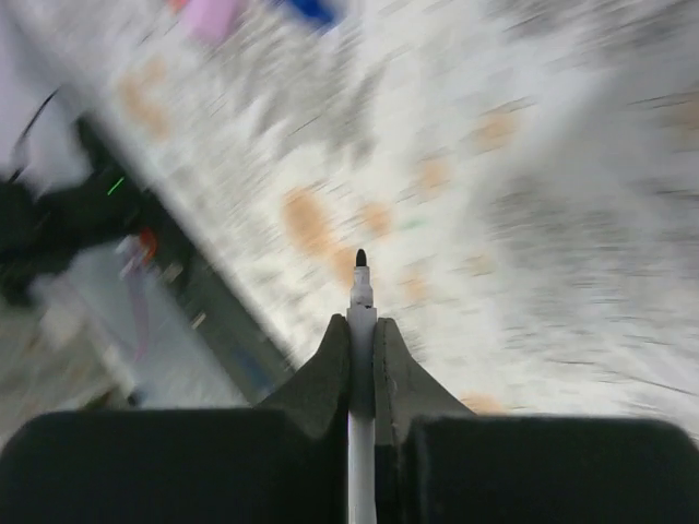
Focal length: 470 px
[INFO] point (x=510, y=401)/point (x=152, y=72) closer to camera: point (x=510, y=401)
